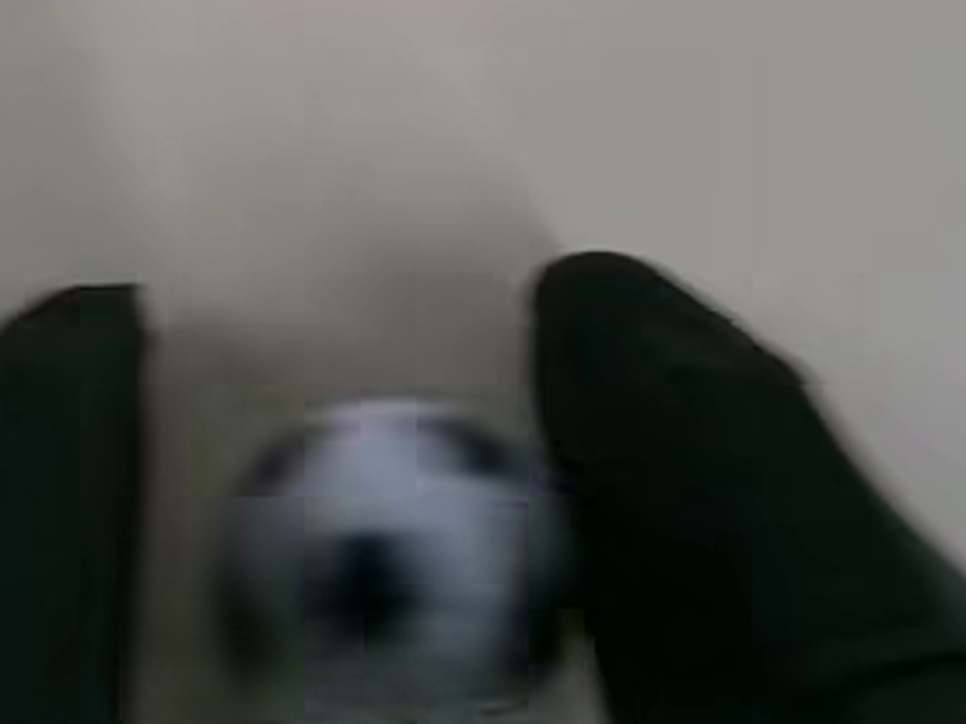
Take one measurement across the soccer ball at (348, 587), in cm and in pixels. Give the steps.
True size ≈ 2.0 cm
Opposite edges: (218, 587), (565, 587)
Size in the image = 565 − 218 = 347 px
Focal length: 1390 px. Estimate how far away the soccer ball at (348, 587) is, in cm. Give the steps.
Distance from the camera = focal length × true size ÷ size in the image = 1390 × 2.0 ÷ 347 = 8.0 cm
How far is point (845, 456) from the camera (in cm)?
7.0
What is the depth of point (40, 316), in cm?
8.7
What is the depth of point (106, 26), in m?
0.117
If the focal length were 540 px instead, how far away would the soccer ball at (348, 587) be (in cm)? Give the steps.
Distance from the camera = focal length × true size ÷ size in the image = 540 × 2.0 ÷ 347 = 3.1 cm
